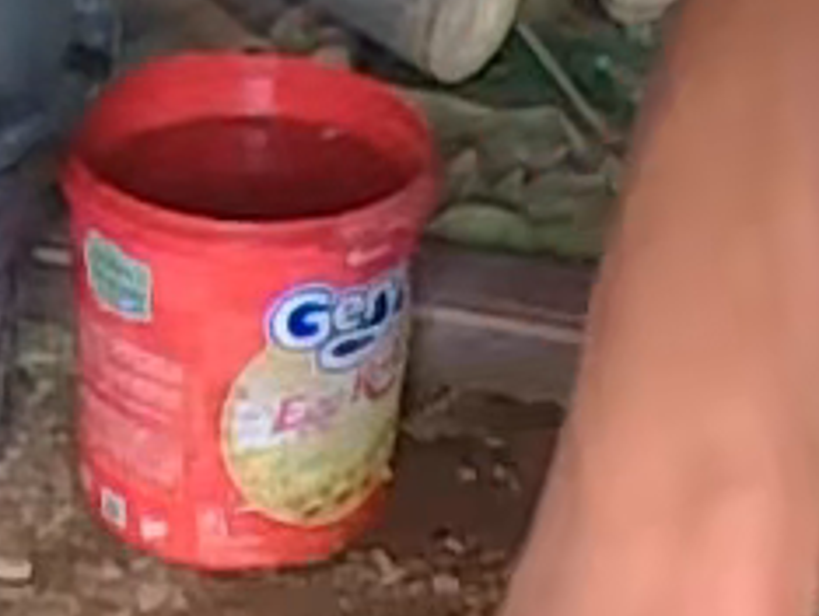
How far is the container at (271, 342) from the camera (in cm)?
78.6
